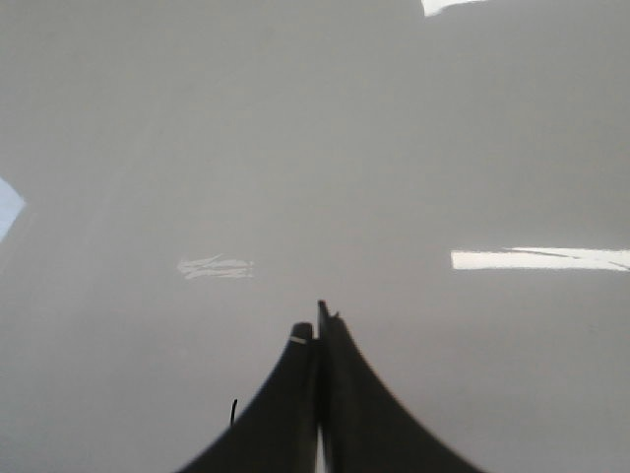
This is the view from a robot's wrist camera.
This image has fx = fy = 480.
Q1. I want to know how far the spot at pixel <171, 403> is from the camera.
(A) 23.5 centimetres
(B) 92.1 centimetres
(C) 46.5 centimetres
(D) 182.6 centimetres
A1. (C) 46.5 centimetres

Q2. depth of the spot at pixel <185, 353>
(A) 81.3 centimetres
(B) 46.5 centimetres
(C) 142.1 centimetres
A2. (B) 46.5 centimetres

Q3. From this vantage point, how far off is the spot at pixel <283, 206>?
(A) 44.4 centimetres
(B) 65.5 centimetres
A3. (A) 44.4 centimetres

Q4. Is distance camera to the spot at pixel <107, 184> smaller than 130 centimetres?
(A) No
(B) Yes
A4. (B) Yes

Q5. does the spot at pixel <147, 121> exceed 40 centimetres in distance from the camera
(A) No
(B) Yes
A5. (B) Yes

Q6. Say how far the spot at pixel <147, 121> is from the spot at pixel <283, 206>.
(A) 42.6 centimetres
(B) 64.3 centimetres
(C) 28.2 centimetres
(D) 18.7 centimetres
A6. (D) 18.7 centimetres

